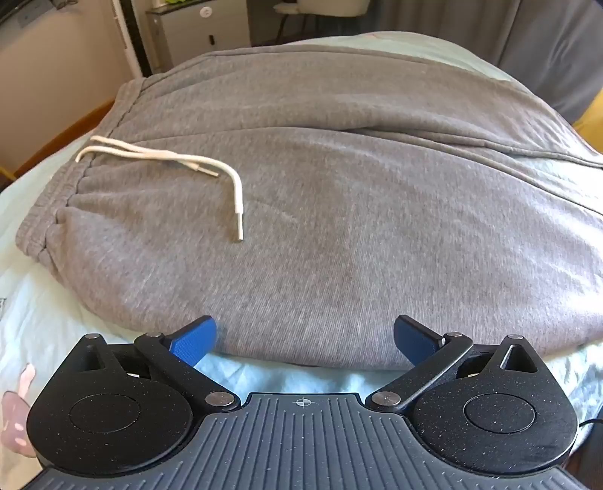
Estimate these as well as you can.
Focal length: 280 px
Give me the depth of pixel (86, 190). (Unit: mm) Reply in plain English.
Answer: In camera coordinates, pixel (86, 190) has a depth of 227 mm.
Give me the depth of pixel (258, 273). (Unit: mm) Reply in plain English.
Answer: In camera coordinates, pixel (258, 273) has a depth of 182 mm.
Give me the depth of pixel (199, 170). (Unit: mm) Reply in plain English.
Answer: In camera coordinates, pixel (199, 170) has a depth of 225 mm.
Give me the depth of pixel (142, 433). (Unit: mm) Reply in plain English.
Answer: In camera coordinates, pixel (142, 433) has a depth of 44 mm.
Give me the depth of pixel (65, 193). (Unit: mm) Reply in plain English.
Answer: In camera coordinates, pixel (65, 193) has a depth of 219 mm.
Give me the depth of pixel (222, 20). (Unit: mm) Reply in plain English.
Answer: In camera coordinates, pixel (222, 20) has a depth of 921 mm.
